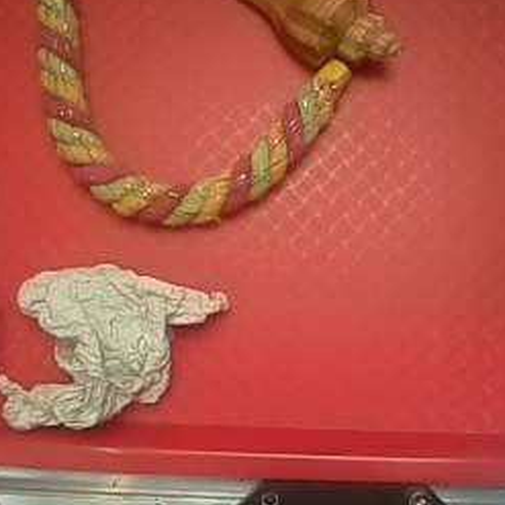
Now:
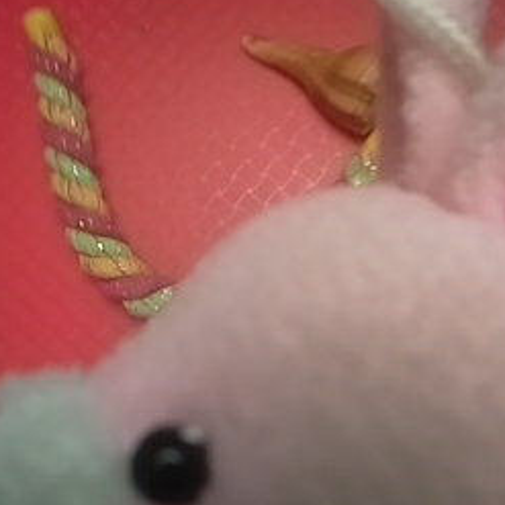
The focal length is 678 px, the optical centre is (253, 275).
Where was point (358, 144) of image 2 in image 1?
[312, 74]
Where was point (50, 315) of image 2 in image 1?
[24, 196]
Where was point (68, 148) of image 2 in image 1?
[58, 49]
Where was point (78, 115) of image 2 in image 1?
[71, 23]
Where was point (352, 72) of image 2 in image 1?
[311, 6]
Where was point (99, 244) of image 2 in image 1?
[75, 133]
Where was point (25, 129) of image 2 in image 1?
[24, 34]
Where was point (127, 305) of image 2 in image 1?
[93, 189]
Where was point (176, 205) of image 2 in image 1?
[147, 112]
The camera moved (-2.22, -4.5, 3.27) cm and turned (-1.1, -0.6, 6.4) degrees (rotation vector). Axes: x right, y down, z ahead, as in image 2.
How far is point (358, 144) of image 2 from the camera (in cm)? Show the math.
Same point in image 1: (312, 74)
Lens distortion: small
With the camera's turn undone = (312, 74) rotated by (1.1, 0.6, -6.4) degrees = (296, 54)
Disparity in y = 54 − 144 = -90 px
Pixels from centre = 54 − 275 = -221 px
Depth = (focal length × move down − pixels from centre × move ahead) / disparity = (678 × (-4.5) − (-221) × 3.27) / (-90) = (-3051 − (-722.67)) / (-90) = -2328.33 / (-90) = 25.9 cm
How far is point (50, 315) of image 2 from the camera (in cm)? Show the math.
Same point in image 1: (24, 196)
Lens distortion: small
With the camera's turn undone = (24, 196) rotated by (1.1, 0.6, -6.4) degrees = (23, 209)
Disparity in y = 209 − 315 = -106 px
Pixels from centre = 209 − 275 = -66 px
Depth = (focal length × move down − pixels from centre × move ahead) / disparity = (678 × (-4.5) − (-66) × 3.27) / (-106) = (-3051 − (-215.82)) / (-106) = -2835.18 / (-106) = 26.7 cm
